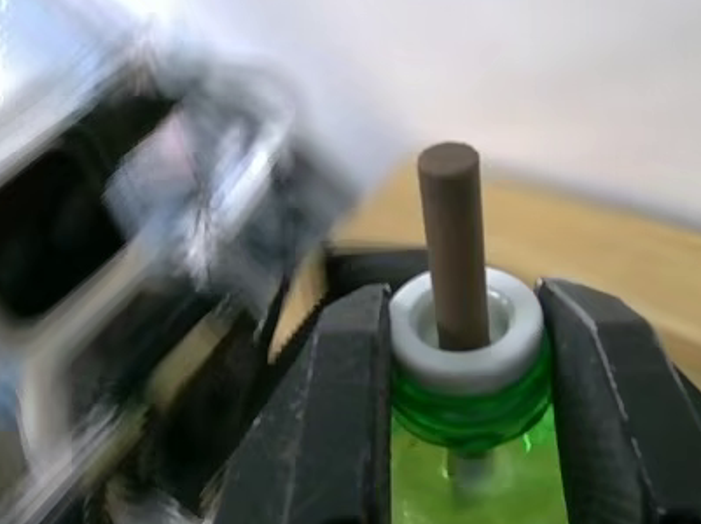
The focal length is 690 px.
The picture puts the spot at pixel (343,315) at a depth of 8.8 centimetres.
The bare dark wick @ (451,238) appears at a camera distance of 7.9 centimetres.
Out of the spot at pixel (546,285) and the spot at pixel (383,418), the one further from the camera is the spot at pixel (546,285).
